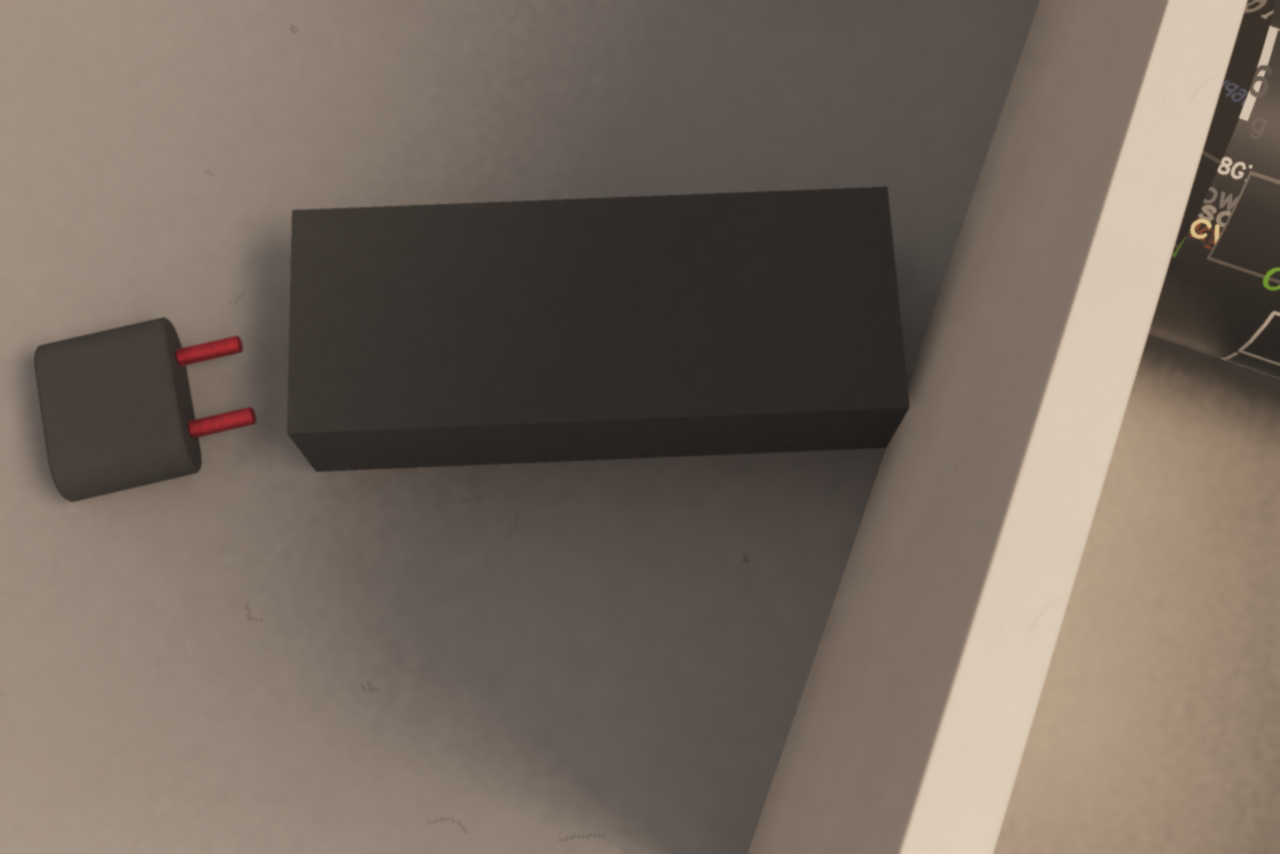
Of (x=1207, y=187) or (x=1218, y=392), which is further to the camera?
(x=1218, y=392)

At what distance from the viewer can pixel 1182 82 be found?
0.16 meters

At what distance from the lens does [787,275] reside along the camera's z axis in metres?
0.36

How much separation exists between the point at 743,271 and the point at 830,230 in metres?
0.02

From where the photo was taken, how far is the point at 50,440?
0.36 meters

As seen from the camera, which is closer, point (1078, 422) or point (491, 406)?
point (1078, 422)

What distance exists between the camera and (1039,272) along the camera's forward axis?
196mm

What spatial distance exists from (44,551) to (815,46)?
0.24 m

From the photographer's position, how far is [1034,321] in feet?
0.60

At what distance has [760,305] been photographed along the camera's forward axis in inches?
14.03

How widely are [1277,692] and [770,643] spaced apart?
0.391ft

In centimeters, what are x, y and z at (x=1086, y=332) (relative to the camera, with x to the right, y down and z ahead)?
(4.5, -1.0, 15.6)

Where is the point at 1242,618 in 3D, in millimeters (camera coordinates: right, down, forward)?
(144, 46, 366)

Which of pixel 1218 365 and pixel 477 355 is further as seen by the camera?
pixel 1218 365

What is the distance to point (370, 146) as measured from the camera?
0.41 m

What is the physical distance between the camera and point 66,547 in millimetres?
373

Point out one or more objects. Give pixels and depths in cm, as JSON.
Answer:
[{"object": "block", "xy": [594, 329], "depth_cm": 35.5}]

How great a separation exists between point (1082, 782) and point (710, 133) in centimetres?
18.7
